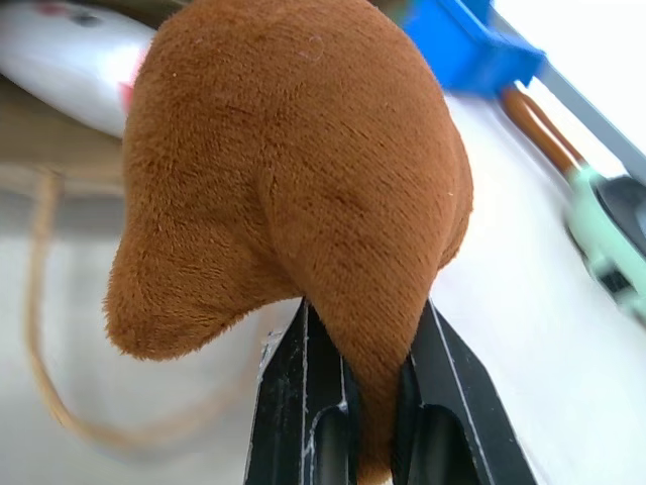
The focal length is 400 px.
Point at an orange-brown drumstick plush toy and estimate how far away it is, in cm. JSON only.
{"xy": [297, 164], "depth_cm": 7.0}
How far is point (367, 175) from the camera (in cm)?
6.6
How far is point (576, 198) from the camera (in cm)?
41.1
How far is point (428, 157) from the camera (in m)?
0.07
